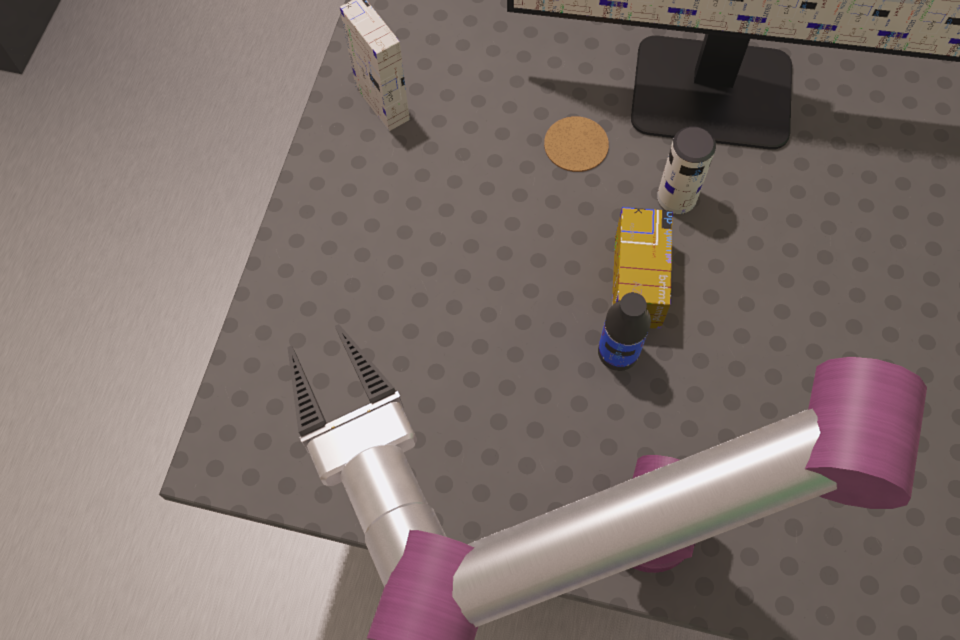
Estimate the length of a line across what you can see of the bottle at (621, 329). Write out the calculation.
Real size ≈ 5.0 cm
Edges: (604, 324), (645, 338)
Size in pixels = √((645 - 604)² + (338 - 324)²) = 43 px
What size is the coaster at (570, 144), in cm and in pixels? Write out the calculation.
Real size ≈ 8.9 cm
Edges: (544, 144), (608, 144)
Size in pixels = 608 - 544 = 64 px
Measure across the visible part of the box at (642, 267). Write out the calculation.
Real size ≈ 6.8 cm
Edges: (614, 266), (670, 269)
Size in pixels = √((670 - 614)² + (269 - 266)²) = 56 px
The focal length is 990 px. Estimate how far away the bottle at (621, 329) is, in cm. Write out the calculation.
Depth = focal length · real size / size in pixels = 990 · 5.0 / 43 = 115.1 cm
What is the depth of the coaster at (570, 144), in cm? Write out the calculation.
Depth = focal length · real size / size in pixels = 990 · 8.9 / 64 = 137.7 cm
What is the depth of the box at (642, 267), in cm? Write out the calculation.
Depth = focal length · real size / size in pixels = 990 · 6.8 / 56 = 120.2 cm
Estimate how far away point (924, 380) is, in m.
1.233
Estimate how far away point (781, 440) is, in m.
0.718
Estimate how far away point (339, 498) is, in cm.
118.1
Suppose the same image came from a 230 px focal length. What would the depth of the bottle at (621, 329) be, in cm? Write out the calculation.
Depth = focal length · real size / size in pixels = 230 · 5.0 / 43 = 26.7 cm
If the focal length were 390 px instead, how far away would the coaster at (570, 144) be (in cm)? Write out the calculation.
Depth = focal length · real size / size in pixels = 390 · 8.9 / 64 = 54.2 cm
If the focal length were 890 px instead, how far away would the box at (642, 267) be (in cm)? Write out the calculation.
Depth = focal length · real size / size in pixels = 890 · 6.8 / 56 = 108.1 cm
